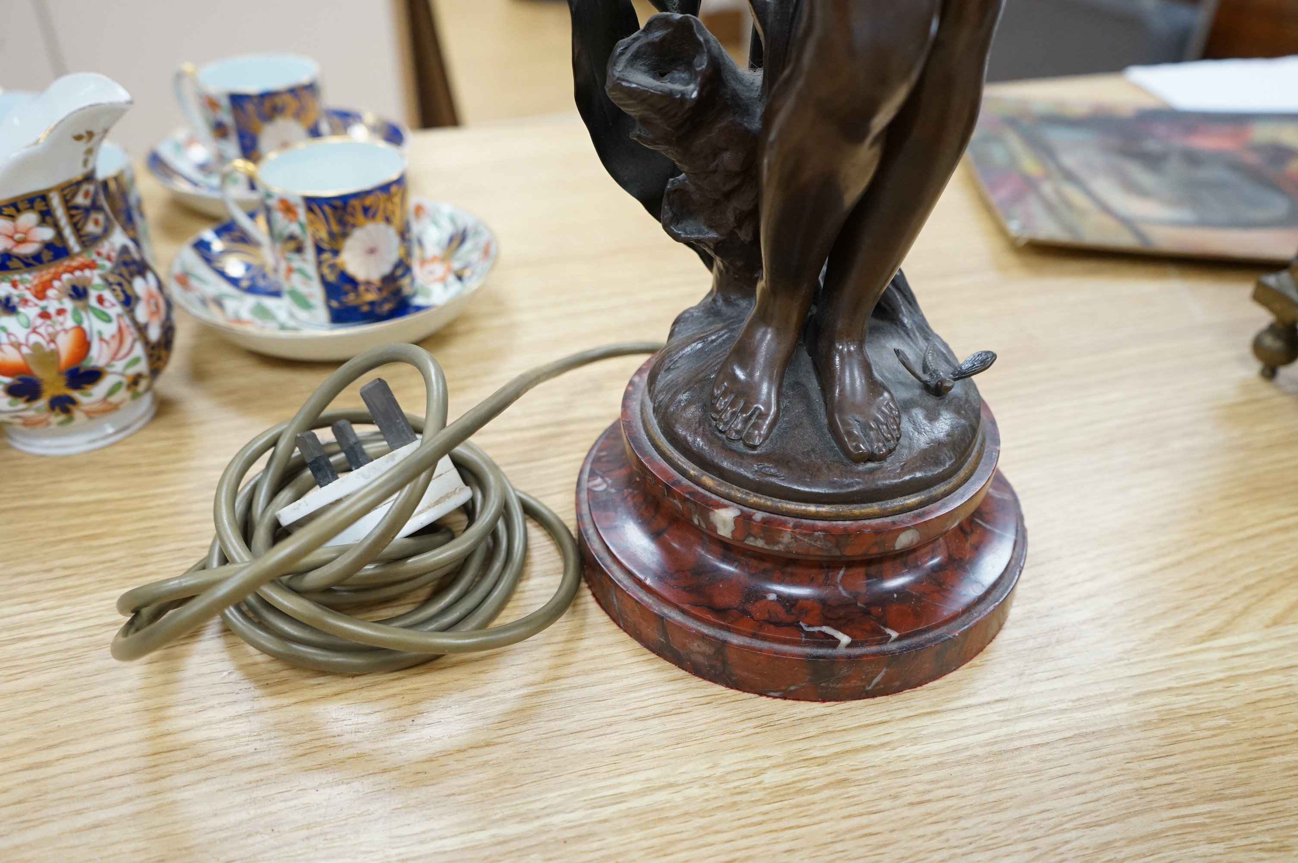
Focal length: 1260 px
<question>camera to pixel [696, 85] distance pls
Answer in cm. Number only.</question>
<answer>36.9</answer>
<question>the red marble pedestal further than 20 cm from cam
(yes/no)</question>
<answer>Yes.</answer>
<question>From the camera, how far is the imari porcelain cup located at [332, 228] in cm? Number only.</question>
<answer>50.3</answer>
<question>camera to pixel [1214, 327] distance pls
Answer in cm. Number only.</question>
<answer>56.7</answer>
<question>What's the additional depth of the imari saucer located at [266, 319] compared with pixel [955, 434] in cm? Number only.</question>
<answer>14.4</answer>
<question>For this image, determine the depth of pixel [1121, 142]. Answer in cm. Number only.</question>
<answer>67.4</answer>
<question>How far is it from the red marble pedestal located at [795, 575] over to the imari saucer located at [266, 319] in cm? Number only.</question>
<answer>26.8</answer>
